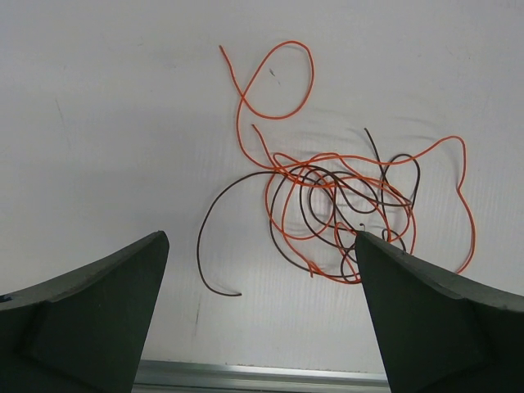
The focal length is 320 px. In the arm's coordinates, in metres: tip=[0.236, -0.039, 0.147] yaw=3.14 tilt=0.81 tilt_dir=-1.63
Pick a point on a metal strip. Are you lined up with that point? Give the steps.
Metal strip: pixel (164, 377)
Where the gripper would land if lowered straight down: (241, 213)
Error right in the image ≈ -0.075 m
Error up in the image ≈ -0.159 m
Image right, in the arm's axes = (cos(yaw), sin(yaw)) = (cos(3.14), sin(3.14)) = (-1.000, 0.002)
Image up, in the arm's axes = (-sin(yaw), cos(yaw)) = (-0.002, -1.000)
Move = error right * image right + error up * image up = -0.075 * (-1.000, 0.002) + (-0.159) * (-0.002, -1.000) = (0.075, 0.159) m
Target = tip + move = (0.236, -0.039) + (0.075, 0.159) = (0.311, 0.120) m
Distance to move = sqrt(0.075^2 + 0.159^2) = 0.176 m
Lined up (within 0.02 m)? 0.176 >= 0.02, so no
